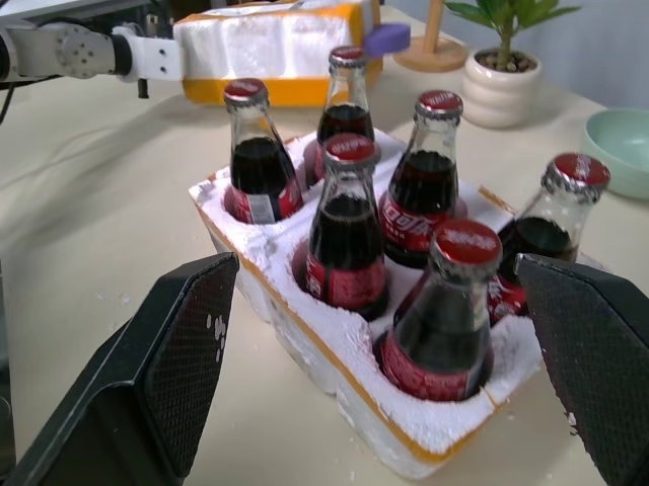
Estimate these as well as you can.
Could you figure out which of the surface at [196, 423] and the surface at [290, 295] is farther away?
surface at [290, 295]
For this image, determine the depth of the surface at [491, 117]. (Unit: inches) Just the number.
20.5
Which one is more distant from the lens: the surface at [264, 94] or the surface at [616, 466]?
surface at [264, 94]
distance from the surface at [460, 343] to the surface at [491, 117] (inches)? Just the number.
17.1
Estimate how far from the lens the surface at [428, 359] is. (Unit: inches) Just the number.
7.2
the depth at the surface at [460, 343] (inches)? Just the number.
6.9
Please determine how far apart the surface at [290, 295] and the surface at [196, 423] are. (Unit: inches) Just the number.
6.5
